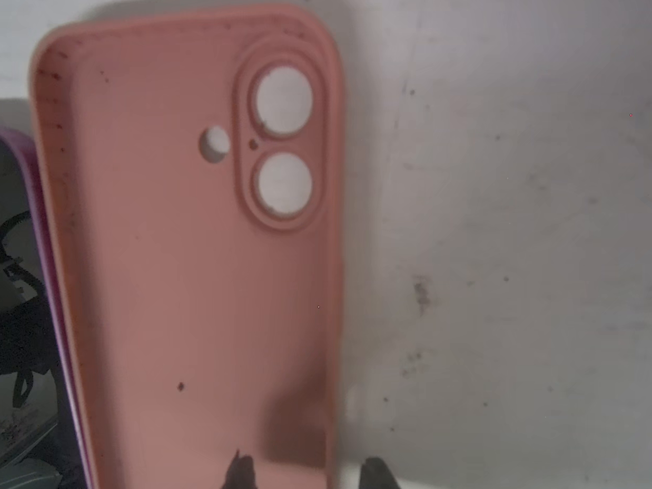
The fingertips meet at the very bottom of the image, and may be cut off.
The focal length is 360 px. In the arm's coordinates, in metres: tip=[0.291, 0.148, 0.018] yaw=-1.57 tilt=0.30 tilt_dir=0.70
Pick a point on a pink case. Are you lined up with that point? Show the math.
Pink case: pixel (201, 288)
Where the gripper would land: (307, 451)
Error right in the picture ≈ -0.029 m
Error up in the picture ≈ 0.044 m
Picture right, in the arm's axes = (cos(yaw), sin(yaw)) = (cos(-1.57), sin(-1.57)) = (0.001, -1.000)
Picture up, in the arm's axes = (-sin(yaw), cos(yaw)) = (1.000, 0.001)
Move = error right · picture right + error up · picture up = -0.029 · (0.001, -1.000) + 0.044 · (1.000, 0.001) = (0.044, 0.029) m
Goal = tip + move = (0.291, 0.148) + (0.044, 0.029) = (0.335, 0.177) m
Distance to move = √(0.044² + 0.029²) = 0.053 m
Lined up (within 0.02 m)? 0.053 ≥ 0.02, so no
